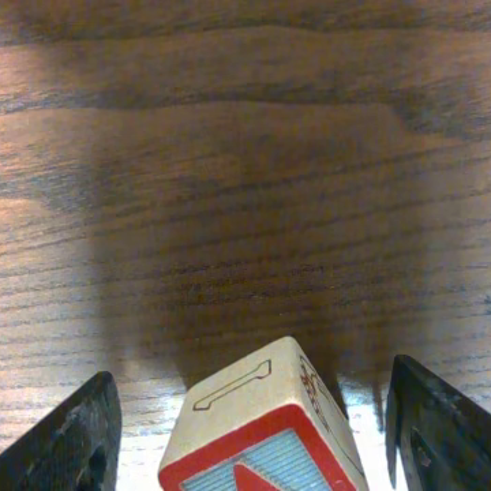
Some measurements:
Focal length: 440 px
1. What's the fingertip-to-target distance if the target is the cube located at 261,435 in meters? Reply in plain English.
Distance from the claw tips to the cube located at 261,435 is estimated at 0.020 metres.
